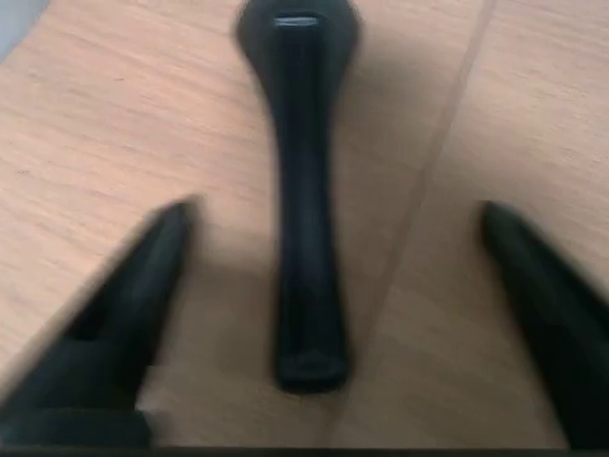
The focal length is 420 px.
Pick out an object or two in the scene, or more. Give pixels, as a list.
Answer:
- black utensil handle (306,151)

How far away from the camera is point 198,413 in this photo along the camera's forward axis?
0.447 ft

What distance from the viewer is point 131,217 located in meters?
0.149

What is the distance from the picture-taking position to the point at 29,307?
0.146 metres

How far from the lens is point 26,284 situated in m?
0.148

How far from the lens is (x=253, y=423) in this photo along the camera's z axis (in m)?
0.135

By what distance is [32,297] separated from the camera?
14.7 centimetres

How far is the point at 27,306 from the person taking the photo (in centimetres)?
14.6

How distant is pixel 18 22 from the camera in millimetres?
164
